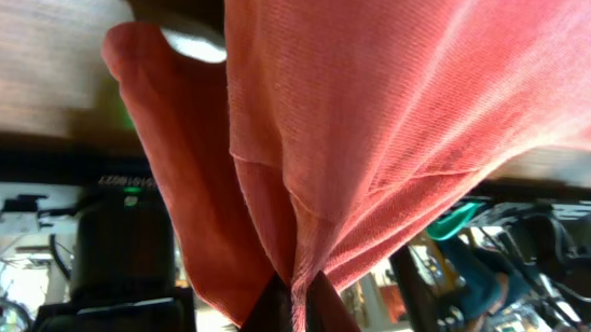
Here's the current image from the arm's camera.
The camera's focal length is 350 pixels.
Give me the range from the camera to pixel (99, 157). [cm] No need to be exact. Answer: 24 cm.
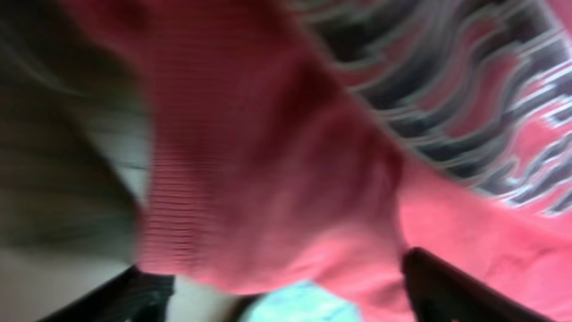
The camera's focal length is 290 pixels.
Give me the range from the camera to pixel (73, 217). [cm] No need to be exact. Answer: 8 cm.
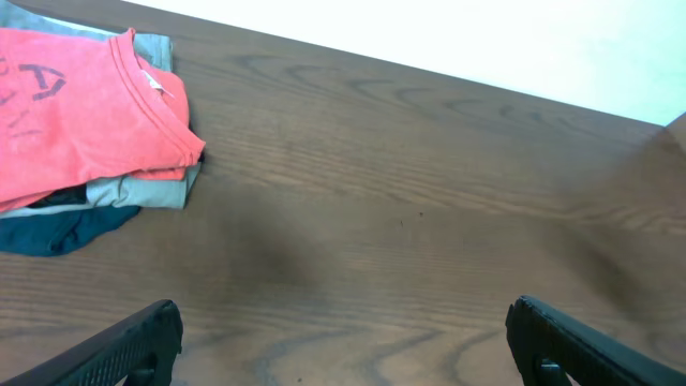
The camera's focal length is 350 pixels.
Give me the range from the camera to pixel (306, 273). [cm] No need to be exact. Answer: 40 cm.
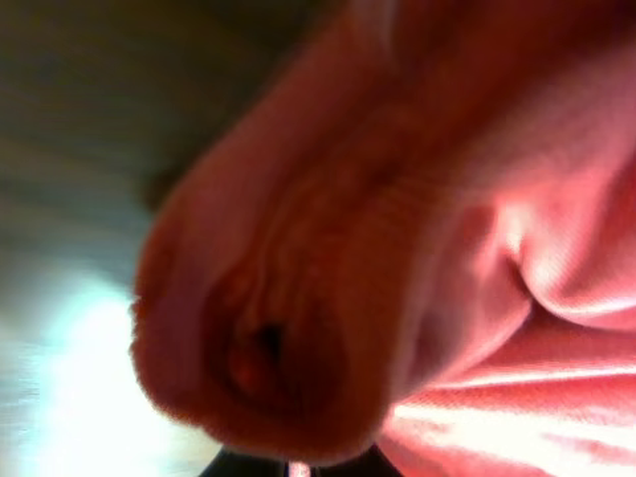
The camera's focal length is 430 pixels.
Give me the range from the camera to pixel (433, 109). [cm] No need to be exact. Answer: 8 cm.
